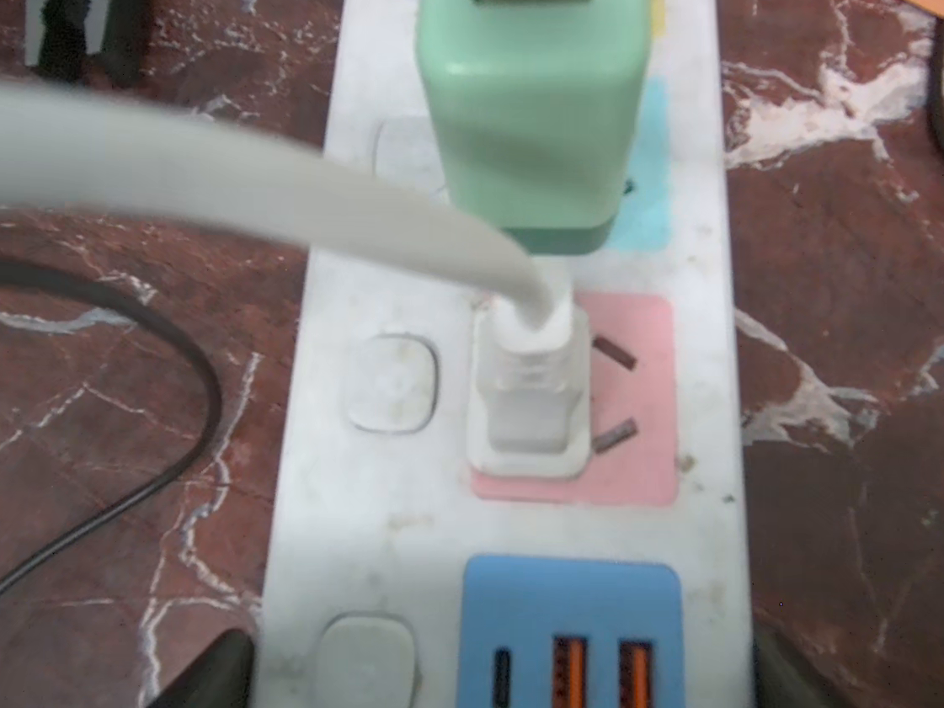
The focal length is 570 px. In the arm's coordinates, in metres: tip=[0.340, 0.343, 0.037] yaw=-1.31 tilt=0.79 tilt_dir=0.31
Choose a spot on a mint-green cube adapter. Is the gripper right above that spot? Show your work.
Mint-green cube adapter: pixel (530, 81)
Where the gripper would land: (499, 660)
Offset right in the picture ≈ 0.005 m
Offset up in the picture ≈ 0.062 m
Picture right, in the arm's axes = (cos(yaw), sin(yaw)) = (cos(-1.31), sin(-1.31)) = (0.258, -0.966)
Picture up, in the arm's axes = (-sin(yaw), cos(yaw)) = (0.966, 0.258)
Move = offset right * picture right + offset up * picture up = 0.005 * (0.258, -0.966) + 0.062 * (0.966, 0.258) = (0.061, 0.011) m
Goal = tip + move = (0.340, 0.343) + (0.061, 0.011) = (0.401, 0.354) m
Distance to move = sqrt(0.061^2 + 0.011^2) = 0.062 m
Lined up (within 0.02 m)? 0.062 >= 0.02, so no
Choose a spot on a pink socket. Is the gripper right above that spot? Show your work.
Pink socket: pixel (641, 396)
Where the gripper would land: (499, 660)
Offset right in the picture ≈ 0.023 m
Offset up in the picture ≈ 0.039 m
Picture right, in the arm's axes = (cos(yaw), sin(yaw)) = (cos(-1.31), sin(-1.31)) = (0.258, -0.966)
Picture up, in the arm's axes = (-sin(yaw), cos(yaw)) = (0.966, 0.258)
Move = offset right * picture right + offset up * picture up = 0.023 * (0.258, -0.966) + 0.039 * (0.966, 0.258) = (0.044, -0.012) m
Goal = tip + move = (0.340, 0.343) + (0.044, -0.012) = (0.384, 0.331) m
Distance to move = sqrt(0.044^2 + (-0.012)^2) = 0.046 m
Lined up (within 0.02 m)? 0.046 >= 0.02, so no
